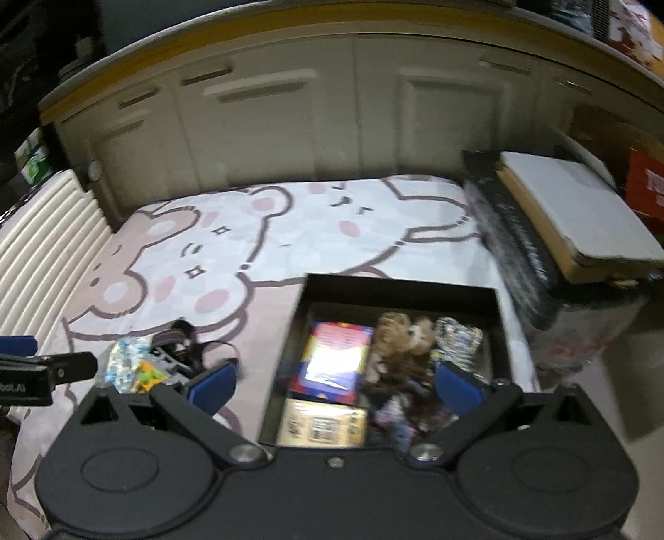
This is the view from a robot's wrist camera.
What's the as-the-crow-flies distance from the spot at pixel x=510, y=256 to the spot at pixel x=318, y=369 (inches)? 10.8 inches
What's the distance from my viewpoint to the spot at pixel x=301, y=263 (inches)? 16.7 inches
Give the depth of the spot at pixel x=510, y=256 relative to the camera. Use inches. 13.9 inches
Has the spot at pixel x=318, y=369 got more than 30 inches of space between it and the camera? No
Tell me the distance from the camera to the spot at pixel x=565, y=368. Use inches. 15.8 inches
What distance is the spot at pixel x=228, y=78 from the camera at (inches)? 17.1 inches
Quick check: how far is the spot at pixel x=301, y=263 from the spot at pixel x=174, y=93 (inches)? 16.9 inches
